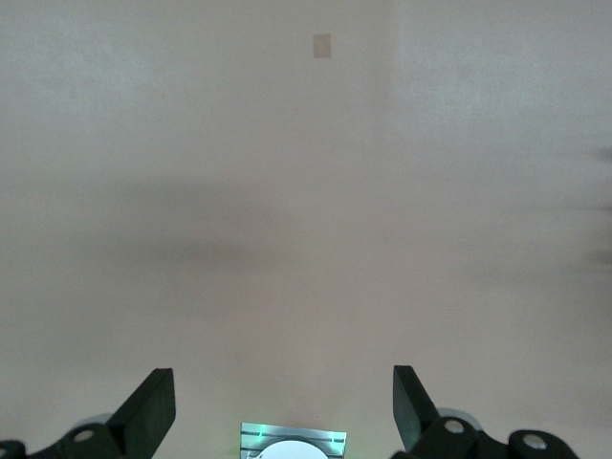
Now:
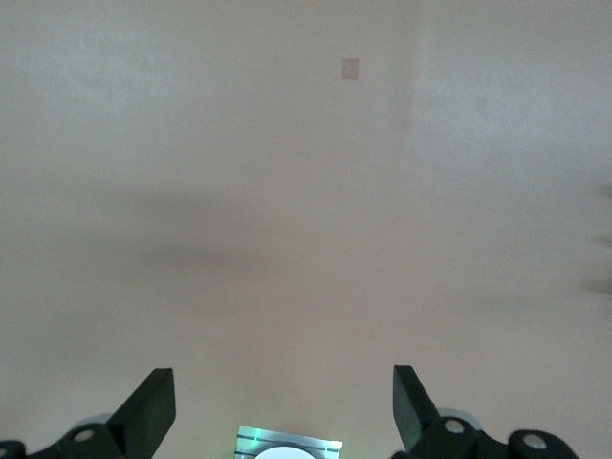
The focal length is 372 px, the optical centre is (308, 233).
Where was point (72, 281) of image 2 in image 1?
[58, 291]
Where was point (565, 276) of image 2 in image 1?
[566, 249]
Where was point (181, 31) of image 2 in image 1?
[139, 19]
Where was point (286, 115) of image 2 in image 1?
[259, 101]
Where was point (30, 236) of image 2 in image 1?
[9, 249]
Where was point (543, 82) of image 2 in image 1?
[532, 43]
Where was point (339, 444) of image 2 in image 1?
[344, 434]
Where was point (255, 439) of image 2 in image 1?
[260, 434]
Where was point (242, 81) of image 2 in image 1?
[209, 69]
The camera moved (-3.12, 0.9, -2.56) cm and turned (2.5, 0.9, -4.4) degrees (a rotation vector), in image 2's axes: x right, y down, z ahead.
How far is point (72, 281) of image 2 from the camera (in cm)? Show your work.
Match in image 1: (58, 291)
Lens distortion: small
With the camera's turn undone = (58, 291) rotated by (-2.5, -0.9, 4.4) degrees = (43, 288)
Parallax in x = 43 - 72 = -29 px
Pixels from centre = 43 - 308 = -265 px
Depth = (focal length * move right - pixels from centre * move ahead) / parallax = (372 * (-3.12) - (-265) * (-2.56)) / (-29) = (-1160.64 - 678.4) / (-29) = -1839.04 / (-29) = 63.4 cm
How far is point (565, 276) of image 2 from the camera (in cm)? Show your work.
Match in image 1: (566, 249)
Lens distortion: small
With the camera's turn undone = (566, 249) rotated by (-2.5, -0.9, 4.4) degrees = (556, 284)
Parallax in x = 556 - 565 = -9 px, too small to triangulate
Depth by eye: about 59.4 cm
